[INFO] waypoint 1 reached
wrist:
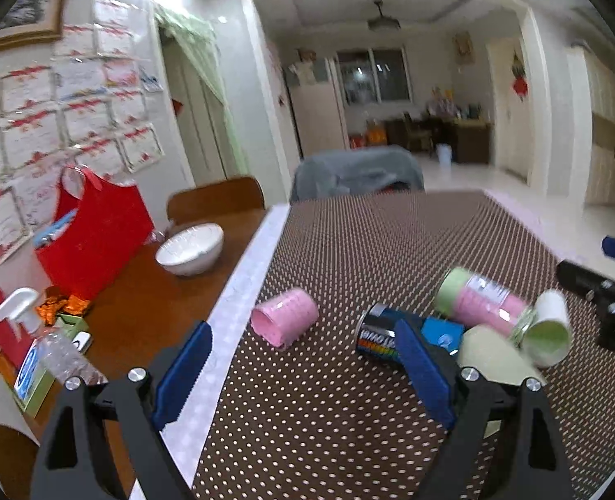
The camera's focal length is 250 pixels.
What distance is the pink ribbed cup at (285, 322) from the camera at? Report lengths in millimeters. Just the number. 293
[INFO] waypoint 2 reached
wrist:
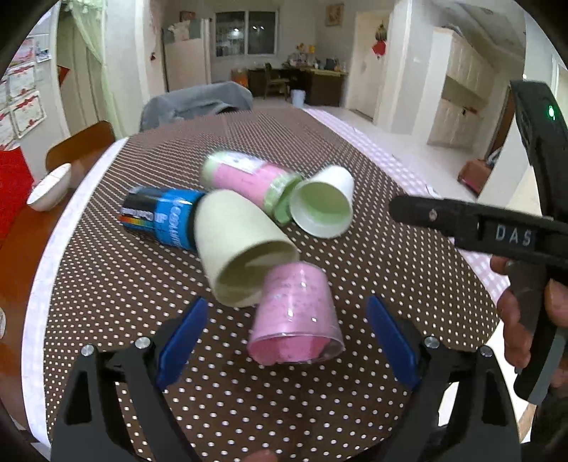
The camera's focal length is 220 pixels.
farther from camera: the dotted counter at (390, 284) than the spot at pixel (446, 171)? nope
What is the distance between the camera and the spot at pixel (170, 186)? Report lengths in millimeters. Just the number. 331
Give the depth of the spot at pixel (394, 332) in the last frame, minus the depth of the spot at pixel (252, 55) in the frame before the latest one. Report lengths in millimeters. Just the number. -1652
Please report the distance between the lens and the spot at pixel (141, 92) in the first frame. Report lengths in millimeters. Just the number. 898
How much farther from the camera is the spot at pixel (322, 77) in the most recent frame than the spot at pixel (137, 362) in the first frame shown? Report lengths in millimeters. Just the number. 2738
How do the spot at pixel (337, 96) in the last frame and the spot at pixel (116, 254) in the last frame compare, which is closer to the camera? spot at pixel (116, 254) in the last frame
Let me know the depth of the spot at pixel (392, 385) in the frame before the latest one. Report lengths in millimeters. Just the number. 239
